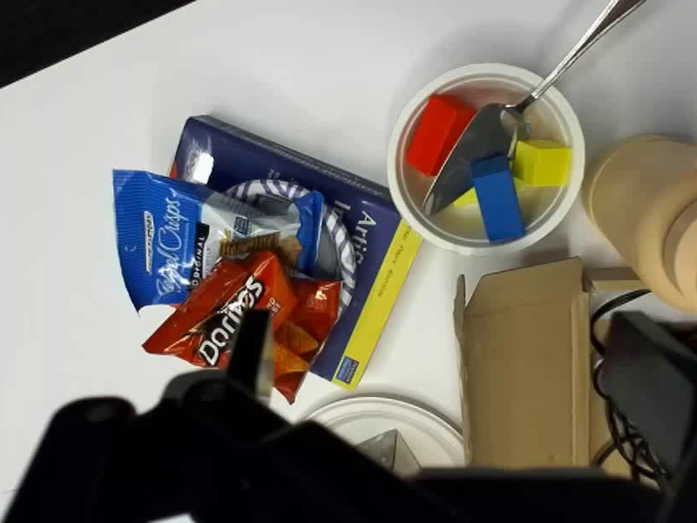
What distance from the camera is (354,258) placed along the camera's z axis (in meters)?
0.544

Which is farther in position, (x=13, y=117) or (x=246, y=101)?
(x=13, y=117)

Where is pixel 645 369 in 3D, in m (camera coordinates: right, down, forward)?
(0.067, 0.024, 0.143)

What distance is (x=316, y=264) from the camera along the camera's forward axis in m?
0.537

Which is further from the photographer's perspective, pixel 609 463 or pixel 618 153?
pixel 609 463

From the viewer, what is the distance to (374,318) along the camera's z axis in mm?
585

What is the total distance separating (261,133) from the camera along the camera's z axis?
59.8 centimetres

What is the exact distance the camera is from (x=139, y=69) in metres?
0.606

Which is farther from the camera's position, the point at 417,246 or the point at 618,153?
the point at 417,246

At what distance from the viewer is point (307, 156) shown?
58.8 centimetres

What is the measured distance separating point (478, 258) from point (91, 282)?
0.422 metres

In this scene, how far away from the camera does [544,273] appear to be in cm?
51.1

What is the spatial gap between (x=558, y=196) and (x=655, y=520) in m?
0.468

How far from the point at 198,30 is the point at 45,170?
9.22 inches

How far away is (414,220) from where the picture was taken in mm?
538

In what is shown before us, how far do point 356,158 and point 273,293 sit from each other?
6.41 inches

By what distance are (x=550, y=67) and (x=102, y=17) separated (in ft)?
4.082

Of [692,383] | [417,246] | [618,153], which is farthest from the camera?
[417,246]

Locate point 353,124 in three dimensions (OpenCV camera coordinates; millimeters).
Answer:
(4, -127, 577)

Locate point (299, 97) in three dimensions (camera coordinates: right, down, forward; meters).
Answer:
(-0.046, -0.154, 0.581)

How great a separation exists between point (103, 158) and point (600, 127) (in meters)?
0.480

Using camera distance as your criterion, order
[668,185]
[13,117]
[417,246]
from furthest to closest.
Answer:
[13,117], [417,246], [668,185]

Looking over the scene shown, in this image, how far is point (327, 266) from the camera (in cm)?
54.1
